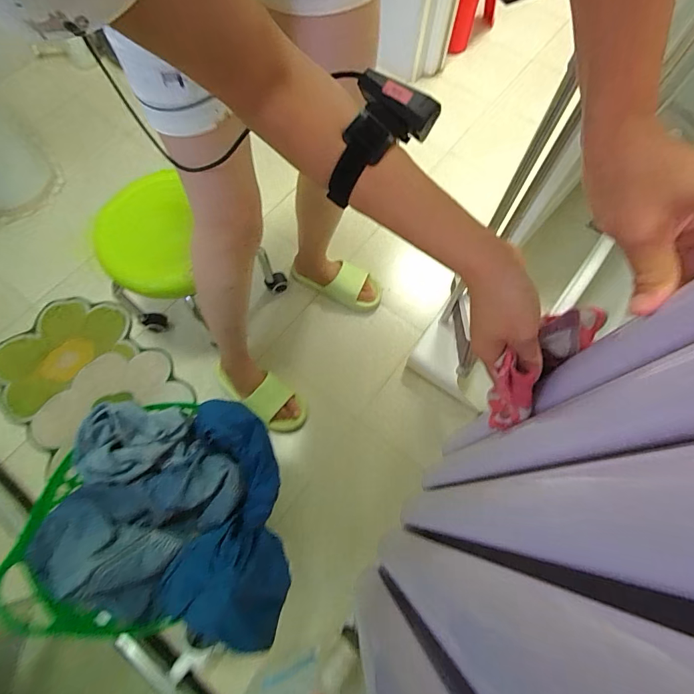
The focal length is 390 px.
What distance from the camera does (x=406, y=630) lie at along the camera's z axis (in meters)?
0.531

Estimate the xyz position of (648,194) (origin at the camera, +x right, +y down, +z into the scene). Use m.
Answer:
(0.177, -0.089, 0.230)

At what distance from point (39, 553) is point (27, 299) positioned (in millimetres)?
806

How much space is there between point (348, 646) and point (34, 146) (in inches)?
63.63

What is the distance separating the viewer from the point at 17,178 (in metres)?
1.194

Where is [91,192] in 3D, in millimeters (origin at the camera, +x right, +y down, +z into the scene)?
(-864, -520, 1322)

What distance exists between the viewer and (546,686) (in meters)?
0.208

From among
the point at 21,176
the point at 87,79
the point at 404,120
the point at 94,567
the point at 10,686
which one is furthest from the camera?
the point at 87,79

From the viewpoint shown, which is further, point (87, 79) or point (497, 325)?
point (87, 79)

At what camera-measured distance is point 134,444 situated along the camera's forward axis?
66.0cm

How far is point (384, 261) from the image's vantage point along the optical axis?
1138 millimetres

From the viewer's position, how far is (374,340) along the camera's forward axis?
1.027 meters

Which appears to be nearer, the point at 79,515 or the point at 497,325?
the point at 497,325

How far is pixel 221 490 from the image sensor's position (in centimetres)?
64.4

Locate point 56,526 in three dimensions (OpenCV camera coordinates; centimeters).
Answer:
(-44.6, 27.6, 60.1)

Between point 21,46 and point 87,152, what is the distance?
1.246 feet

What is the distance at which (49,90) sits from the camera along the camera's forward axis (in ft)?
4.344

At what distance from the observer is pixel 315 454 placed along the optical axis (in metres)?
0.933

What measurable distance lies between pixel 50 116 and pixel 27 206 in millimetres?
366

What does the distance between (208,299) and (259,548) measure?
0.433 meters

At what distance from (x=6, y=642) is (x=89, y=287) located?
830 millimetres

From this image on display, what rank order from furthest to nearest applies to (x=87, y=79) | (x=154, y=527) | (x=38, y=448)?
(x=87, y=79) → (x=38, y=448) → (x=154, y=527)

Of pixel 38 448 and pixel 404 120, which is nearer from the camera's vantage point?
pixel 404 120
